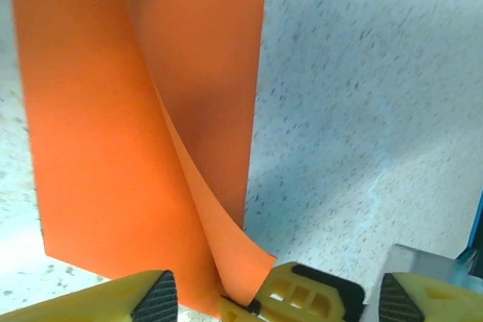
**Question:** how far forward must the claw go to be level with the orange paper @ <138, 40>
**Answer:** About 8.0cm, forward only.

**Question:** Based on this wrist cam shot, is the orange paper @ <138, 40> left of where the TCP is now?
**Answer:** Yes.

